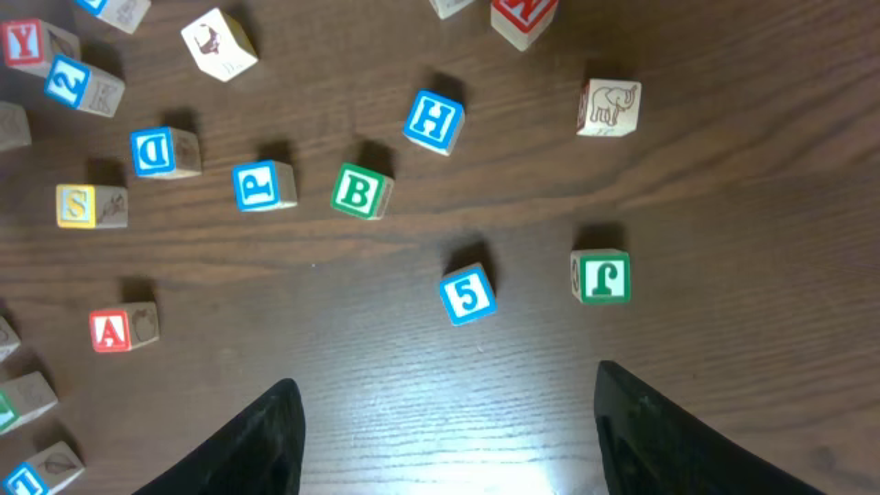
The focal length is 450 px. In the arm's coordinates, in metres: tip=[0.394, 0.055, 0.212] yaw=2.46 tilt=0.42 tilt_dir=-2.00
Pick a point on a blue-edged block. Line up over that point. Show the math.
Blue-edged block: at (465, 289)
Spot straight below the gripper: (470, 295)
Offset right in the image ≈ -0.004 m
Offset up in the image ≈ 0.003 m
Image right, in the arm's axes = (cos(yaw), sin(yaw)) = (cos(2.46), sin(2.46)) = (-0.777, 0.630)
Image up, in the arm's axes = (-sin(yaw), cos(yaw)) = (-0.630, -0.777)
Move = offset right × image right + offset up × image up = -0.004 × (-0.777, 0.630) + 0.003 × (-0.630, -0.777) = (0.001, -0.005) m
Goal = tip + move = (0.394, 0.055) + (0.001, -0.005) = (0.395, 0.050) m
Distance to move = √(0.001² + (-0.005)²) = 0.005 m
Lined up to begin with (within 0.02 m)? 0.005 < 0.02, so yes
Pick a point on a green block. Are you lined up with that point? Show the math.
Green block: at (600, 267)
Spot straight below the gripper: (470, 295)
Offset right in the image ≈ 0.079 m
Offset up in the image ≈ 0.019 m
Image right, in the arm's axes = (cos(yaw), sin(yaw)) = (cos(2.46), sin(2.46)) = (-0.777, 0.630)
Image up, in the arm's axes = (-sin(yaw), cos(yaw)) = (-0.630, -0.777)
Move = offset right × image right + offset up × image up = 0.079 × (-0.777, 0.630) + 0.019 × (-0.630, -0.777) = (-0.073, 0.035) m
Goal = tip + move = (0.394, 0.055) + (-0.073, 0.035) = (0.321, 0.090) m
Distance to move = √((-0.073)² + 0.035²) = 0.081 m
Lined up (within 0.02 m)? 0.081 ≥ 0.02, so no
